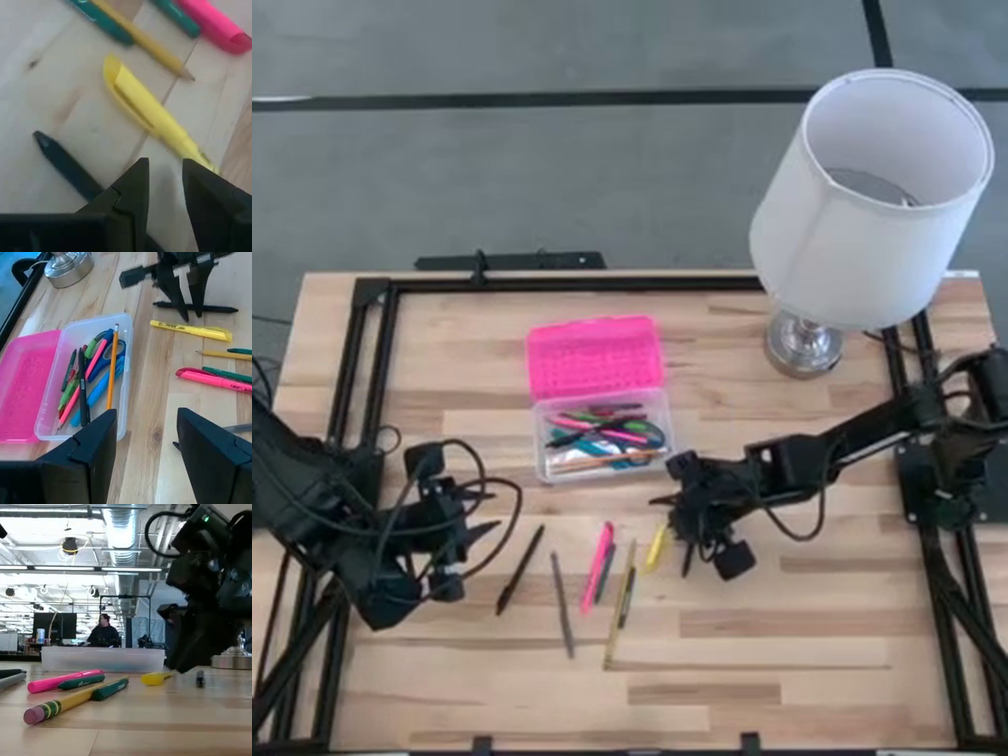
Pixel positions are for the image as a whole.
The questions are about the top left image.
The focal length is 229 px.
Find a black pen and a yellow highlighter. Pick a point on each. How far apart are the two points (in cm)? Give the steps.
Black pen: pixel (66, 165), depth ~ 11.4 cm
Yellow highlighter: pixel (151, 115), depth ~ 12.3 cm
Gap across the image ~ 5.0 cm
Depth gap = 12.3 - 11.4 = 0.9 cm
Distance = sqrt(gap across the image**2 + depth gap**2) = sqrt(5.0**2 + 0.9**2) = 5.1 cm
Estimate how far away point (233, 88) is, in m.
0.14
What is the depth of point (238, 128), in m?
0.14
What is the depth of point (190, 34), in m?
0.15
